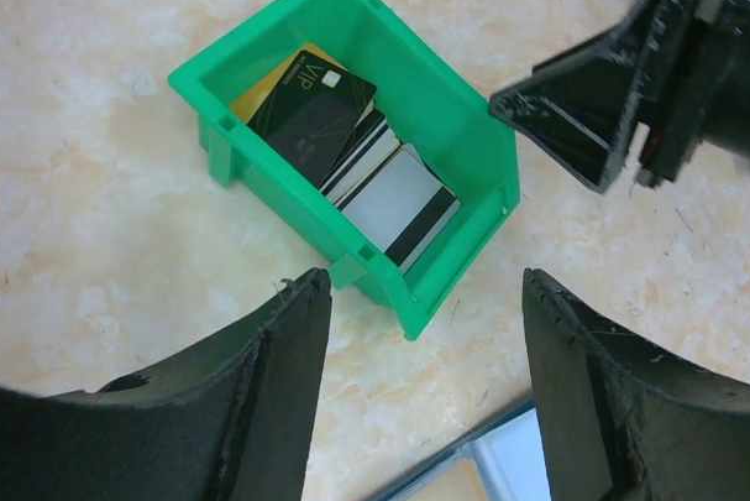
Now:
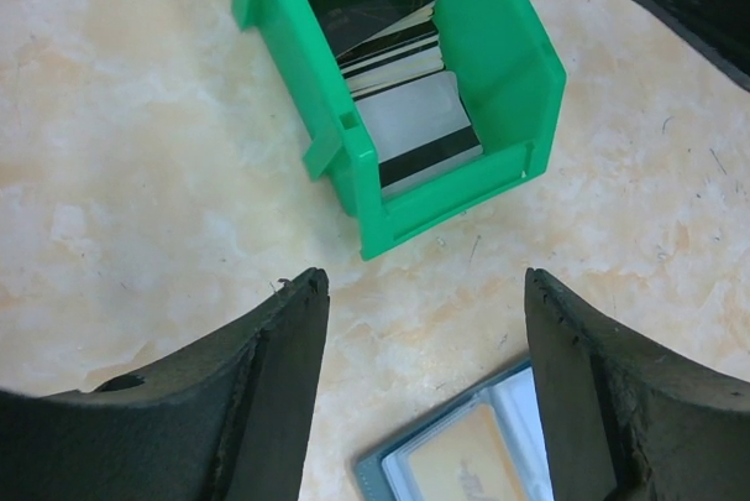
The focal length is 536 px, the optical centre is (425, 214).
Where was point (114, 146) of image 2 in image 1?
[131, 234]
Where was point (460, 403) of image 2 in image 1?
[443, 458]
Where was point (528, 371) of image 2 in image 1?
[510, 423]
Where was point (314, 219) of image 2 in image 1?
hidden
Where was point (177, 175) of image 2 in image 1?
[186, 256]
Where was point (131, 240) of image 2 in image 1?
[145, 316]
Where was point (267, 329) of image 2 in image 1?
on the gripper
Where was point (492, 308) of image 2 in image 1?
[472, 367]
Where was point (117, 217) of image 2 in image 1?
[134, 296]
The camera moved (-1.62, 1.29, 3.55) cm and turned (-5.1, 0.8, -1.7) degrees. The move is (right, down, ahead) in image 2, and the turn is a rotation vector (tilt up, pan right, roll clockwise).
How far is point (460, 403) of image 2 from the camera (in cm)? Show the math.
Same point in image 1: (443, 458)
Lens distortion: small
With the camera's turn undone = (443, 458) rotated by (5.1, -0.8, 1.7) degrees = (429, 403)
Shift in x = 429 - 460 = -31 px
Pixels from centre = 429 - 425 = 4 px
Depth = (focal length * move right - pixels from centre * move ahead) / shift = (536 * (-1.62) - 4 * 3.55) / (-31) = (-868.32 - 14.2) / (-31) = -882.52 / (-31) = 28.5 cm
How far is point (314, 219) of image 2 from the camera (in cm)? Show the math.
Same point in image 1: hidden, so can't triangulate
Estimated depth ~ 28.5 cm
